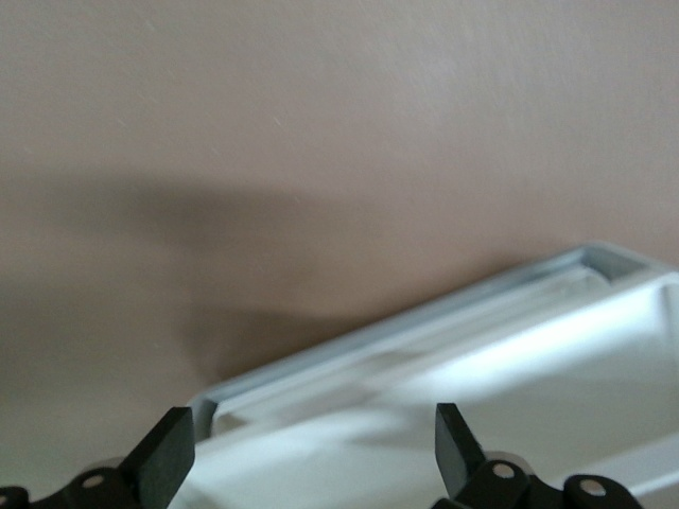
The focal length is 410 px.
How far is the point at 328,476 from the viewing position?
0.193m

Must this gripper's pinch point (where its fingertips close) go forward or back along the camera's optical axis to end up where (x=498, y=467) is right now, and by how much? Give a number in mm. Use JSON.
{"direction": "back", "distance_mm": 60}

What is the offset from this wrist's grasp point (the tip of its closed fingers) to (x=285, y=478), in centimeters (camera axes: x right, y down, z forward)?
(-1.6, 4.1, 2.8)

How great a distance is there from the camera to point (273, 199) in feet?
0.806

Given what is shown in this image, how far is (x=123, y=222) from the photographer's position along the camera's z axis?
0.806ft

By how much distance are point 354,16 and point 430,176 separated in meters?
0.096

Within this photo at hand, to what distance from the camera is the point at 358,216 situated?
0.251m

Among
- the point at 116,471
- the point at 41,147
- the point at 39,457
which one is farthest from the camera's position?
the point at 39,457

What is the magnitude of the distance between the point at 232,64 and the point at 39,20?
0.098 metres

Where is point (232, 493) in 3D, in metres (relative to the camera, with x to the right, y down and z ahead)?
(-0.052, 0.111, 0.193)

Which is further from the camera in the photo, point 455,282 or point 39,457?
point 39,457

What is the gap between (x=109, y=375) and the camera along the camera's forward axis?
280 mm

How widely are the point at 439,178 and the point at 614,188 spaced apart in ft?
0.364

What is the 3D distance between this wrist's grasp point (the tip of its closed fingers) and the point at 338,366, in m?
0.094

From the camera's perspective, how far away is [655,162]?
249mm

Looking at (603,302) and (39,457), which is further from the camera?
(39,457)

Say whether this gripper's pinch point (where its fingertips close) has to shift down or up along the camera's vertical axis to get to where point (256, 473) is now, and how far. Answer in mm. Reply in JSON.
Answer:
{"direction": "down", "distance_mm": 38}

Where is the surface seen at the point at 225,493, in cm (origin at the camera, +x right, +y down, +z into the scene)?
(-5.6, 11.1, 19.3)

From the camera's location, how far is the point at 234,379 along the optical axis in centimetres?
28.0

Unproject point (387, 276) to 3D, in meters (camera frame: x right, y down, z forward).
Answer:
(0.029, 0.011, 0.265)

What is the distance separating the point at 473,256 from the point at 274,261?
5.00 inches

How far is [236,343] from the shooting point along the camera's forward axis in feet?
0.904

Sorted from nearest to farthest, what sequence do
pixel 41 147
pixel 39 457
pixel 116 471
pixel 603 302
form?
pixel 116 471 < pixel 603 302 < pixel 41 147 < pixel 39 457

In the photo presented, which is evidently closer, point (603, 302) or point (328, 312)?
point (603, 302)

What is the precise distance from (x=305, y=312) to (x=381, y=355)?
0.188ft

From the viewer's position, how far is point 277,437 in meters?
0.185

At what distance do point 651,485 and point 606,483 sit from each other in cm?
11.8
